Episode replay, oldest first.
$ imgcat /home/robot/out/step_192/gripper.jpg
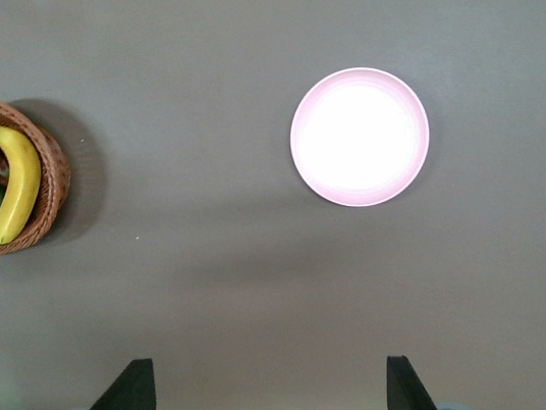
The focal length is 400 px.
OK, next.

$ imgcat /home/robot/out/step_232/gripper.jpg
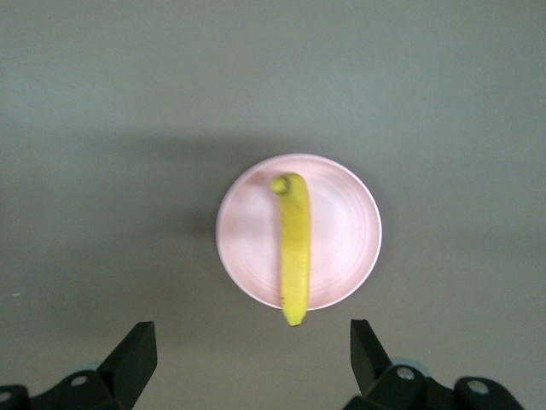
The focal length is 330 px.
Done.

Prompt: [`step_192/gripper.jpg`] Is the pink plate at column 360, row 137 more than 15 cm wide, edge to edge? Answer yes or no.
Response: Yes.

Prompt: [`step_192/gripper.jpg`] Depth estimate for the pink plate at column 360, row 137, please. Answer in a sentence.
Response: The camera sees the pink plate at column 360, row 137 at a depth of 58 cm.

